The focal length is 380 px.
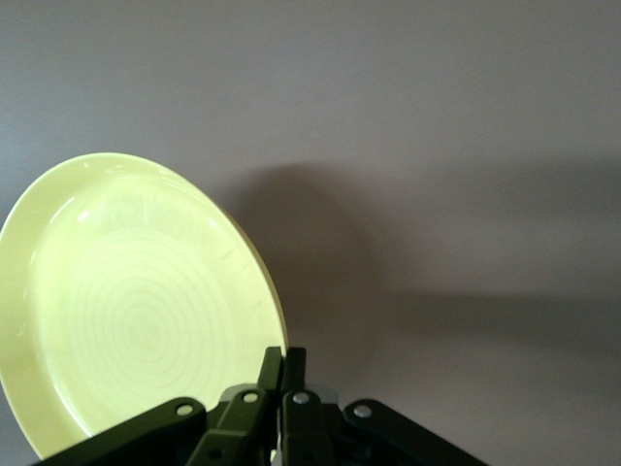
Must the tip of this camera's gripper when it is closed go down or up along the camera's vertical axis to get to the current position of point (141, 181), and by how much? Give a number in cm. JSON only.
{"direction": "up", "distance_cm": 8.5}

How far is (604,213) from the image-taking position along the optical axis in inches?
7.82

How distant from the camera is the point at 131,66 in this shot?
29.2 centimetres

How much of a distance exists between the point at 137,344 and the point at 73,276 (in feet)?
0.17

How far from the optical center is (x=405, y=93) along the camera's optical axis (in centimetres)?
22.3

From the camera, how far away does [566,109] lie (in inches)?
7.66

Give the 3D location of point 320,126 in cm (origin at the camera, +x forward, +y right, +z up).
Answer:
(24.7, 0.5, 7.1)

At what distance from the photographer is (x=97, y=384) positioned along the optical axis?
0.21 m

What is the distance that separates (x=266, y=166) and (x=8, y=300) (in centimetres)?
17.2

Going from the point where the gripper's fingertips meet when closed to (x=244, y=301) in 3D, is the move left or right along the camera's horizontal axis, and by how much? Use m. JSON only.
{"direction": "left", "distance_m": 0.021}

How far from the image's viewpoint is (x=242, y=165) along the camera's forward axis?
0.28 meters

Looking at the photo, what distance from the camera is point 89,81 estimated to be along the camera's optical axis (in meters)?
0.31

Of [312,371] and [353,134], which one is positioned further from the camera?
[312,371]

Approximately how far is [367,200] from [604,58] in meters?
0.14

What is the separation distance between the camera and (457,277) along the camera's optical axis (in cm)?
23.7

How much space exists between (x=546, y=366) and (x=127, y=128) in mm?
351

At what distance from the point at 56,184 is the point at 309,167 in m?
0.15

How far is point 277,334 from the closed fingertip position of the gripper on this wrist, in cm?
1.6

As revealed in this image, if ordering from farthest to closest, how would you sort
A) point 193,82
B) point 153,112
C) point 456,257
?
point 153,112 → point 193,82 → point 456,257

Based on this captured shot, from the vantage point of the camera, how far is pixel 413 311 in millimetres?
254

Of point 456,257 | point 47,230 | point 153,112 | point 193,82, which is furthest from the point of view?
point 153,112

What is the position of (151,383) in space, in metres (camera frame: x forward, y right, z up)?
(0.199, -0.086, -0.080)

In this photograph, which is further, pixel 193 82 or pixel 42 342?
pixel 193 82

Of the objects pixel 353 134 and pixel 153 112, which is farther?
pixel 153 112

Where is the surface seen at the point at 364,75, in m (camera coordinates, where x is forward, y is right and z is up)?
(0.229, 0.031, 0.097)

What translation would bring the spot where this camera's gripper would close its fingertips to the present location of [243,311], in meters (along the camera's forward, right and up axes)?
(0.011, -0.022, 0.024)

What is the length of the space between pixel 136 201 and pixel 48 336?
10.4 cm
